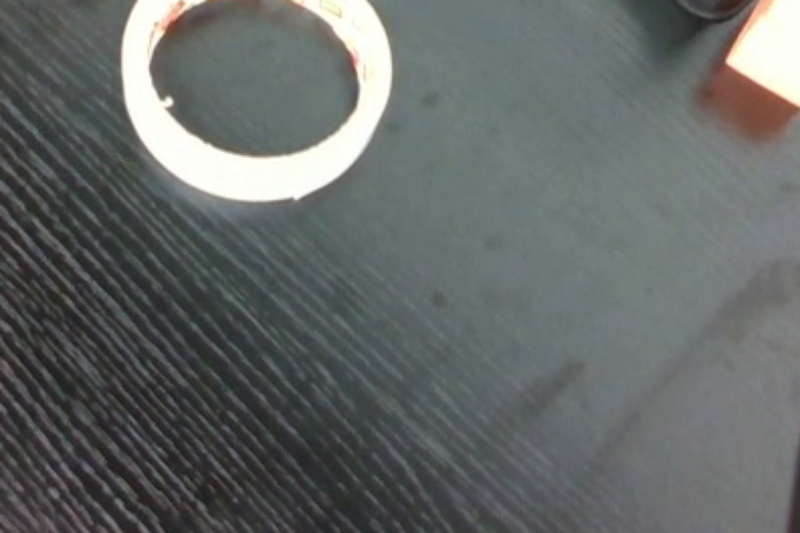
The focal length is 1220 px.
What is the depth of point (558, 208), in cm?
44.6
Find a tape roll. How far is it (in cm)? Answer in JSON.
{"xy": [257, 71], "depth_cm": 44.7}
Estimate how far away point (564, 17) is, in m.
0.480
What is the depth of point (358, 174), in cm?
43.7
